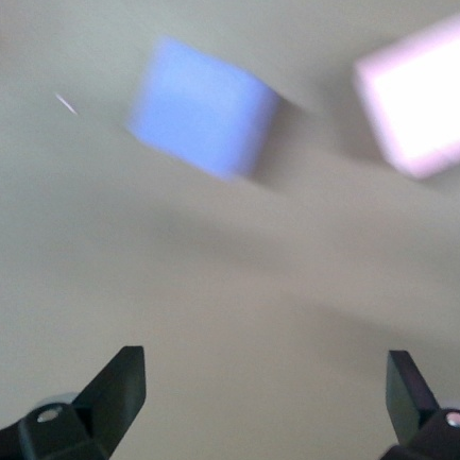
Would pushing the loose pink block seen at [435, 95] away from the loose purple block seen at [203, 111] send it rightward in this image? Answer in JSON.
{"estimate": "yes"}

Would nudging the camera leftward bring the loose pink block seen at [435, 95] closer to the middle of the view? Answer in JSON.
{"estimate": "no"}

